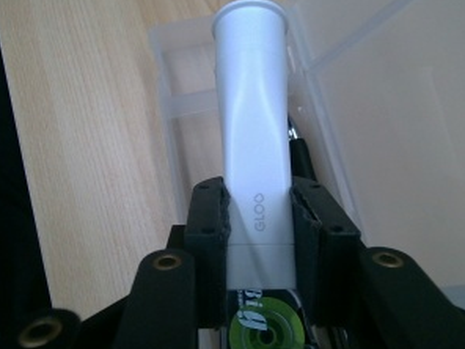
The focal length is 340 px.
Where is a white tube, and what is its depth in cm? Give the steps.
Pixel: (248, 21)
Edge pixels: (223, 145), (287, 143)
Size in pixels = √((287 - 223)² + (145 - 143)²) = 64 px
Actual size ≈ 2.0 cm
Distance = focal length · actual size / size in pixels = 340 · 2.0 / 64 = 10.6 cm
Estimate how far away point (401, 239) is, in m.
0.161
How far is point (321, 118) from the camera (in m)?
0.178
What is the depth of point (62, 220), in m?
0.168
